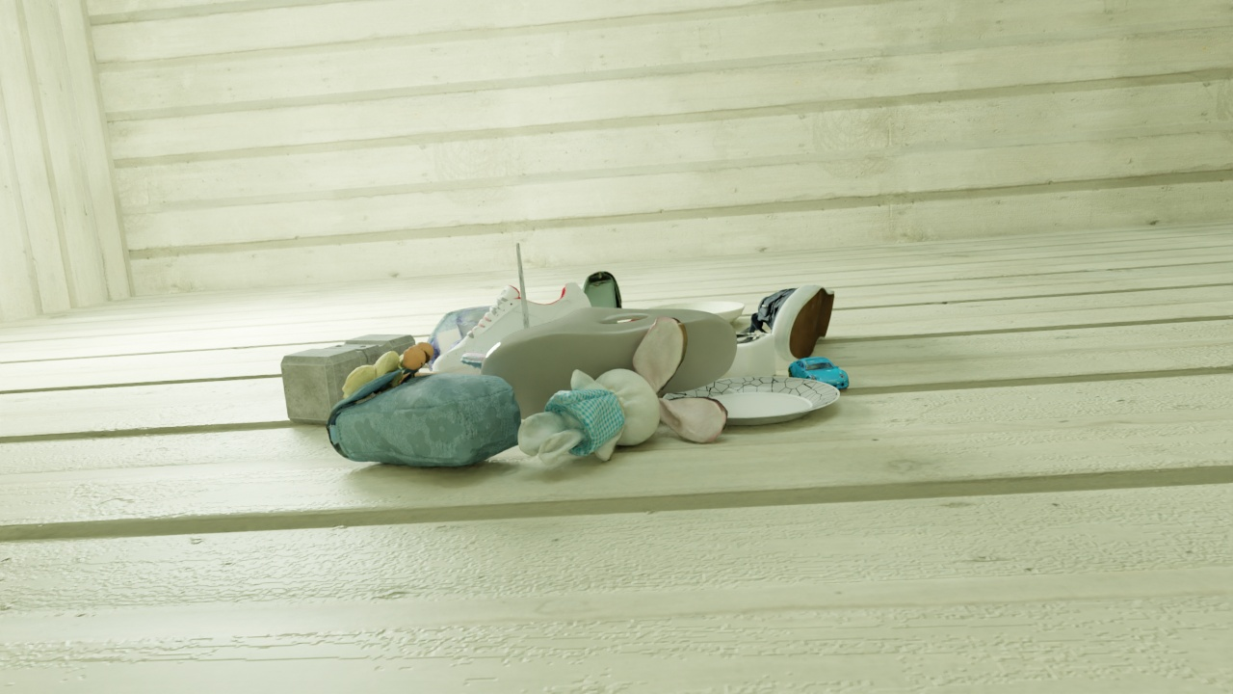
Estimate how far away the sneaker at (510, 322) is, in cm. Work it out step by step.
Opposite edges: (431, 372), (577, 284)
True size parallel to the image plane ≈ 23.2 cm
Apparent size = √((577 - 431)² + (372 - 284)²) = 170 px
Focal length ≈ 880 px
Depth = focal length × true size / apparent size = 880 × 23.2 / 170 = 120.1 cm
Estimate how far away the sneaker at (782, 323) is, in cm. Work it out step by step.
Opposite edges: (738, 334), (826, 334)
True size parallel to the image plane ≈ 12.6 cm
Apparent size = 826 - 738 = 88 px
Depth = focal length × true size / apparent size = 880 × 12.6 / 88 = 126.0 cm
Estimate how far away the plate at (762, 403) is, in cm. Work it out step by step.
Opposite edges: (666, 397), (839, 391)
True size parallel to the image plane ≈ 18.9 cm
Apparent size = √((839 - 666)² + (397 - 391)²) = 173 px
Depth = focal length × true size / apparent size = 880 × 18.9 / 173 = 96.1 cm
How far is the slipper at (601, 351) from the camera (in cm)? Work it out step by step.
Opposite edges: (481, 372), (734, 330)
True size parallel to the image plane ≈ 26.8 cm
Apparent size = √((734 - 481)² + (372 - 330)²) = 256 px
Depth = focal length × true size / apparent size = 880 × 26.8 / 256 = 92.1 cm
